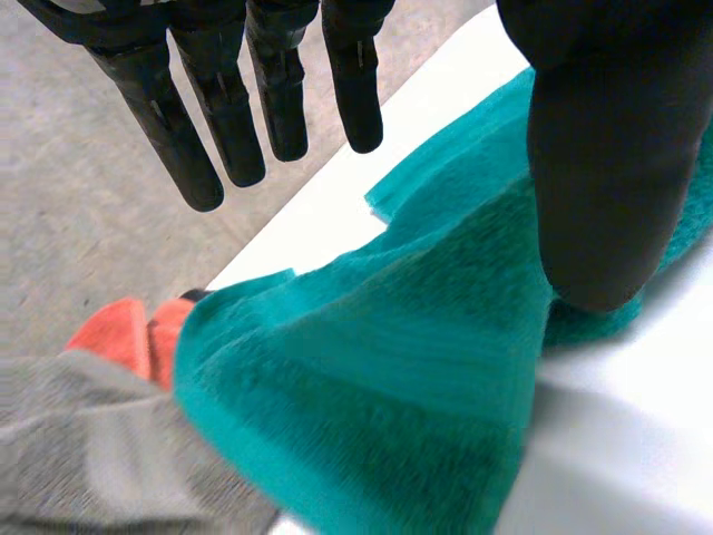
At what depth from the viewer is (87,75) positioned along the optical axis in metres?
0.56

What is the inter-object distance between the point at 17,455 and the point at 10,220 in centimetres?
43.7

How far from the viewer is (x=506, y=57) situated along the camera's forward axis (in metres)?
0.49

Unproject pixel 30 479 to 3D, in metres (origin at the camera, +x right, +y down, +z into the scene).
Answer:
(-0.153, 0.098, 0.203)

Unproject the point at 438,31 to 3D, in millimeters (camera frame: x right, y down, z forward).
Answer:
(160, -476, 862)

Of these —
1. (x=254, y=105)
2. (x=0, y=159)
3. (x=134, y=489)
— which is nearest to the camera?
(x=134, y=489)

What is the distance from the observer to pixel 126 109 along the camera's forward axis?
58.6 cm

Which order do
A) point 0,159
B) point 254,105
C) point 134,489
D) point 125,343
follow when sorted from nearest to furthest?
point 134,489 < point 125,343 < point 0,159 < point 254,105

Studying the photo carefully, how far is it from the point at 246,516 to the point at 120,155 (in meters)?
0.54

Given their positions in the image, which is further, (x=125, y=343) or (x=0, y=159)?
(x=0, y=159)

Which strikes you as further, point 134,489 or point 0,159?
point 0,159

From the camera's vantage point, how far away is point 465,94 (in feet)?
1.63

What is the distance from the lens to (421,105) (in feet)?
1.96

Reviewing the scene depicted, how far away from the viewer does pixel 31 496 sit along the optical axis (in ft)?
0.66

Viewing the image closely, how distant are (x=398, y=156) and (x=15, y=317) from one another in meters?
0.50

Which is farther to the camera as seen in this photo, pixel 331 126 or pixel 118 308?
pixel 331 126

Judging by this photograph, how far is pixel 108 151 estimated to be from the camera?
0.58 m

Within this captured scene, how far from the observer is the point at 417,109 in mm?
590

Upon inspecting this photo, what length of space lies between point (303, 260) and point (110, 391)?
0.21m

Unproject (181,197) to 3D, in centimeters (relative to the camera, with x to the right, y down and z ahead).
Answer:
(-25.4, -10.6, 62.7)

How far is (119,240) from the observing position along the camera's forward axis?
0.59m

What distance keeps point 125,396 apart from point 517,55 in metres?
0.49

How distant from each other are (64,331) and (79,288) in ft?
0.19
